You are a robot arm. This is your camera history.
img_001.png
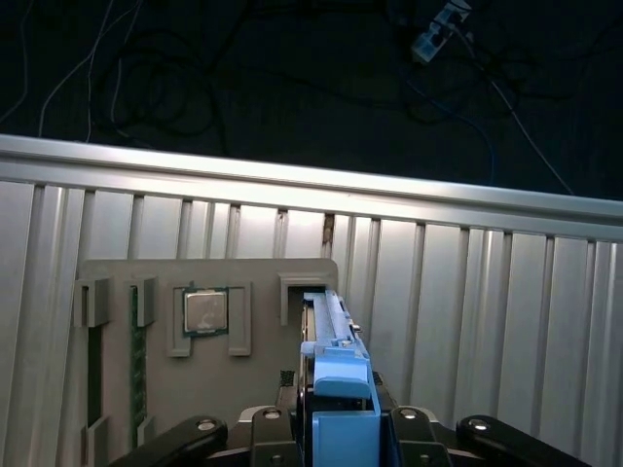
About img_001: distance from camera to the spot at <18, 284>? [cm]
31.0
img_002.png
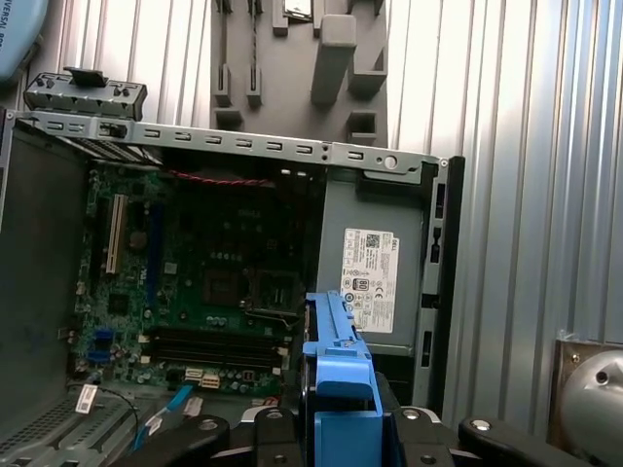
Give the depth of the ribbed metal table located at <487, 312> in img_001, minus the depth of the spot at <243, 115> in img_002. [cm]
-10.6
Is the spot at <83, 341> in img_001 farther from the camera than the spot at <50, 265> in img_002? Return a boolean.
false
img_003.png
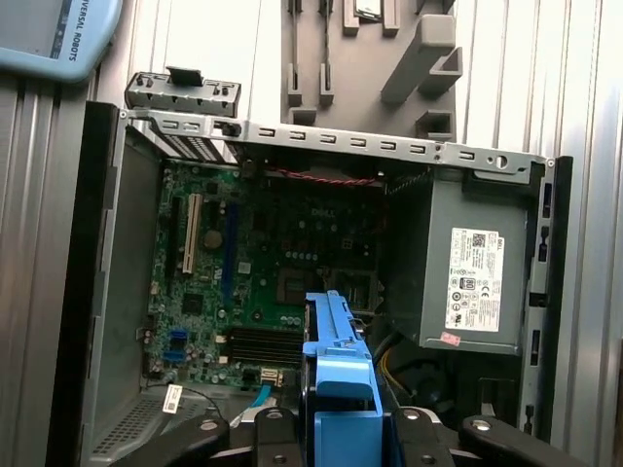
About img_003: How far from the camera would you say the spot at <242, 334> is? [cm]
41.9
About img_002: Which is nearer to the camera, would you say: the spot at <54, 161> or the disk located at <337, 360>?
disk located at <337, 360>
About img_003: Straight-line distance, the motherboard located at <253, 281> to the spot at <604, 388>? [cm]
44.4
